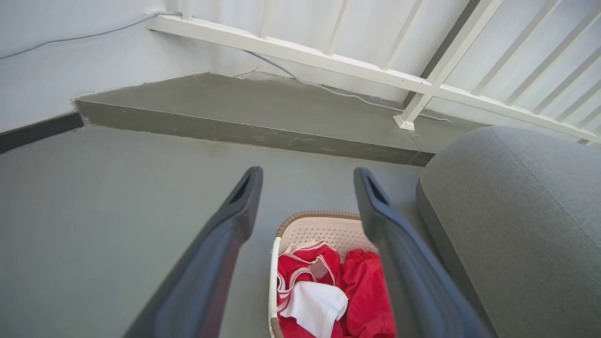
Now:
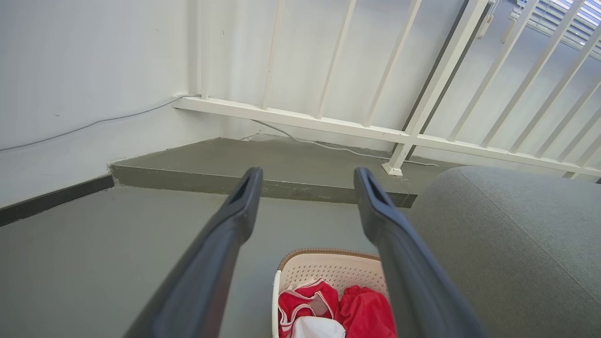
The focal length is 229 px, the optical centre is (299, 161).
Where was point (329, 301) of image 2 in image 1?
[331, 265]
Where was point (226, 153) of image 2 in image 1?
[216, 92]
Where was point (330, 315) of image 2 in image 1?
[332, 281]
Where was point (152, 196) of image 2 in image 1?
[130, 140]
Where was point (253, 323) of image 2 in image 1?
[247, 285]
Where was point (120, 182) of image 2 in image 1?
[91, 122]
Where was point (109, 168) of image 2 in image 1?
[74, 104]
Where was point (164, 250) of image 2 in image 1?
[144, 203]
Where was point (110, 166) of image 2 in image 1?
[74, 101]
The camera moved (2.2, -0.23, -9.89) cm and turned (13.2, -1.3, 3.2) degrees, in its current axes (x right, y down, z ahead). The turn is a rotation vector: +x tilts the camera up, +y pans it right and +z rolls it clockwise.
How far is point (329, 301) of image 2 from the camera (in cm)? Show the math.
Same point in image 1: (331, 265)
Lens distortion: small
With the camera's turn undone = (331, 265) rotated by (-13.2, 1.3, -3.2) degrees = (350, 336)
Disparity in y = 336 - 301 = 35 px
Pixels from centre = 336 - 161 = 175 px
Depth = (focal length * move down - pixels from centre * move ahead) / disparity = (229 * (-0.23) - 175 * (-9.89)) / 35 = (-52.67 - (-1730.75)) / 35 = 1678.08 / 35 = 47.9 cm
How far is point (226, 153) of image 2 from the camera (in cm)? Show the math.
Same point in image 1: (216, 92)
Lens distortion: small
With the camera's turn undone = (216, 92) rotated by (-13.2, 1.3, -3.2) degrees = (223, 151)
Disparity in x = 223 - 226 = -3 px, too small to triangulate
Estimated depth ~ 81.5 cm
